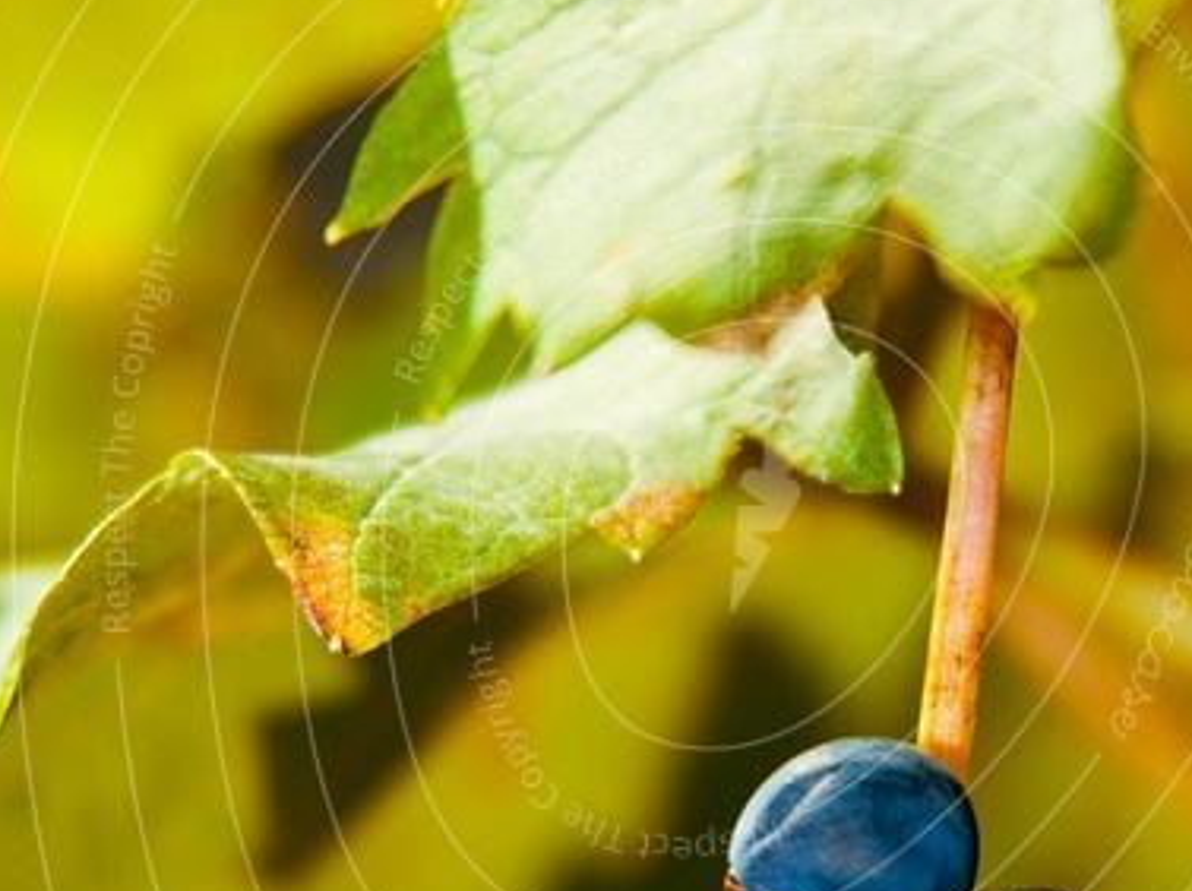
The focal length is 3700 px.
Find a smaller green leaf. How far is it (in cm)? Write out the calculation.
Location: (554, 469)
Endpoints: (137, 500), (871, 380)
Size in pixels = sqrt((871 - 137)^2 + (500 - 380)^2) = 744 px
Actual size ≈ 3.1 cm
Distance from the camera = focal length * actual size / size in pixels = 3700 * 3.1 / 744 = 15.4 cm
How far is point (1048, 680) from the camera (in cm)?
15.7
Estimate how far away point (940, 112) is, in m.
0.15
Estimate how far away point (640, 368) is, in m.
0.15
